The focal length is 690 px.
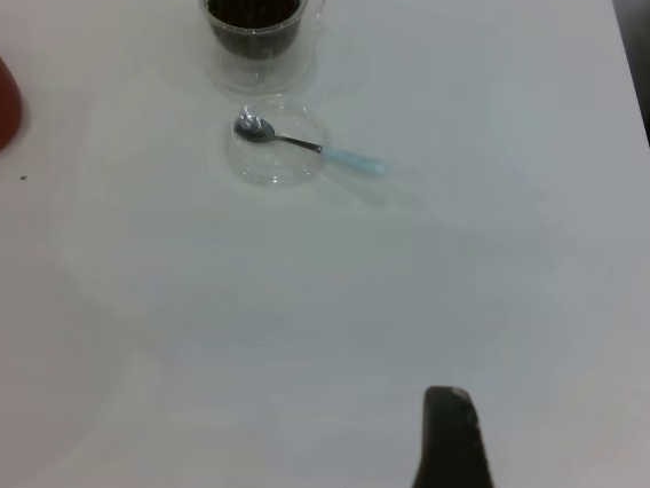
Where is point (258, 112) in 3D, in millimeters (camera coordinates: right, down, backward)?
(-57, -112, -595)

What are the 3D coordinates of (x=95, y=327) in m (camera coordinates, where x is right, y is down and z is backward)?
(-0.161, 0.058, -0.492)

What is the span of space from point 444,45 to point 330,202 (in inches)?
8.01

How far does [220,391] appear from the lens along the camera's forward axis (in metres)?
0.471

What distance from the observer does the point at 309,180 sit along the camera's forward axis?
0.561m

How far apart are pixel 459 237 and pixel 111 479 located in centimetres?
29.8

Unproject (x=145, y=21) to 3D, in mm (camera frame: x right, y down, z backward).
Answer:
(-164, -204, -645)

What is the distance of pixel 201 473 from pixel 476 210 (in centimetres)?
28.2

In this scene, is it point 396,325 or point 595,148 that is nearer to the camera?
point 396,325

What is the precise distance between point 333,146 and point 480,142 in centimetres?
12.3

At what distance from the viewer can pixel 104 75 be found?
0.611 metres

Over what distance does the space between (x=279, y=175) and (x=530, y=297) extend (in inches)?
8.49

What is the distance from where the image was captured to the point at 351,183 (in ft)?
1.836

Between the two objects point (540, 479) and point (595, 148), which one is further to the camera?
point (595, 148)

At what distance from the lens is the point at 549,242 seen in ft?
1.759

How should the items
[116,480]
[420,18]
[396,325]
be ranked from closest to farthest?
[116,480]
[396,325]
[420,18]

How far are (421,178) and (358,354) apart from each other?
162mm

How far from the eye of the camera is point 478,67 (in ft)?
2.057

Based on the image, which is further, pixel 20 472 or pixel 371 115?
pixel 371 115

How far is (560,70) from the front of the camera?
2.057 ft

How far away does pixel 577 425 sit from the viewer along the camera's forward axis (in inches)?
18.28

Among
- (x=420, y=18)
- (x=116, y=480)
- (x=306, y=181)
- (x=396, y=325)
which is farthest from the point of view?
(x=420, y=18)

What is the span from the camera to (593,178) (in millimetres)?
568
